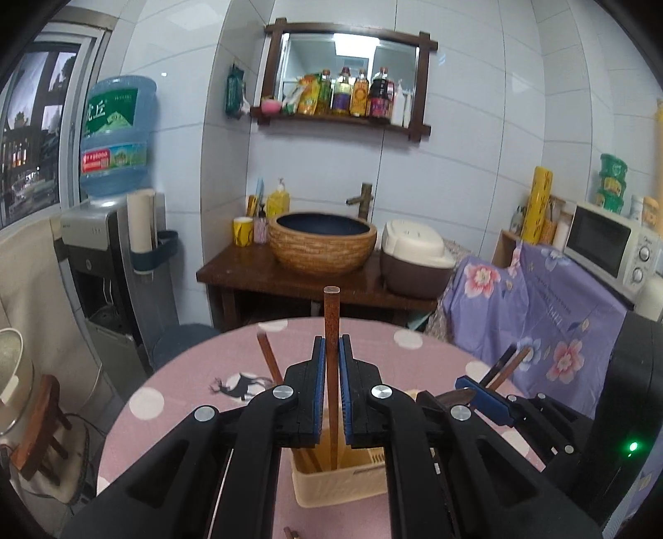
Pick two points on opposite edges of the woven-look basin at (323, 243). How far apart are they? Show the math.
Actual size ≈ 35.4 cm
Opposite edges: (267, 239), (373, 249)
Size in pixels = √((373 − 267)² + (249 − 239)²) = 106 px
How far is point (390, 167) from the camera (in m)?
1.030
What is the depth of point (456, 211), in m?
1.092
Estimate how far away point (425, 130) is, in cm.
90.7
